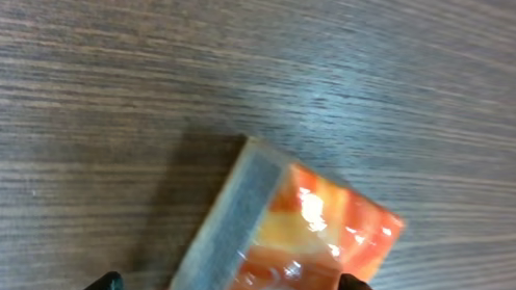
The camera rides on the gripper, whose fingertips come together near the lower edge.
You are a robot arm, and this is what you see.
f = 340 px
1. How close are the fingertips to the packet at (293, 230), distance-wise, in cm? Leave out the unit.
2.6
